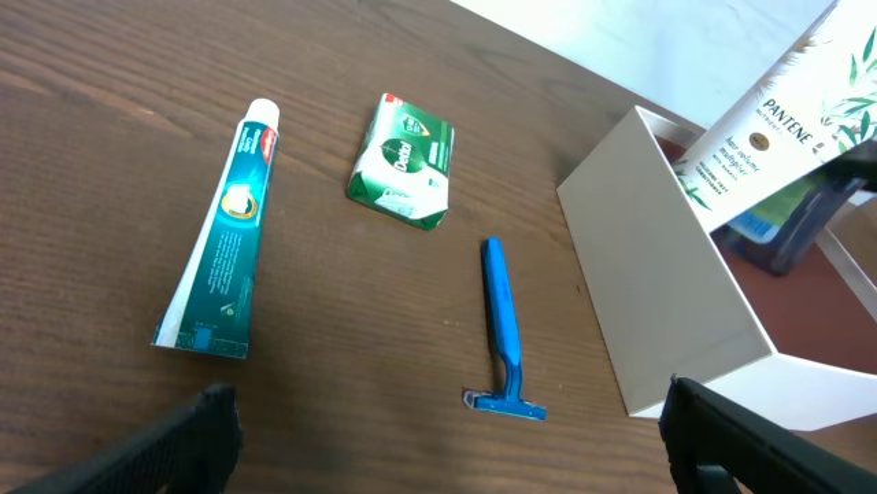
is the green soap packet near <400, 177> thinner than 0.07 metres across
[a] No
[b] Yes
b
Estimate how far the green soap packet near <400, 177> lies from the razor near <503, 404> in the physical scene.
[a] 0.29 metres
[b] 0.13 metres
b
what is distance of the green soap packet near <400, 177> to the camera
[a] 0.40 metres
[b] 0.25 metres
b
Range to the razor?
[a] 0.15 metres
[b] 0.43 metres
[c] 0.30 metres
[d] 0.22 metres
d
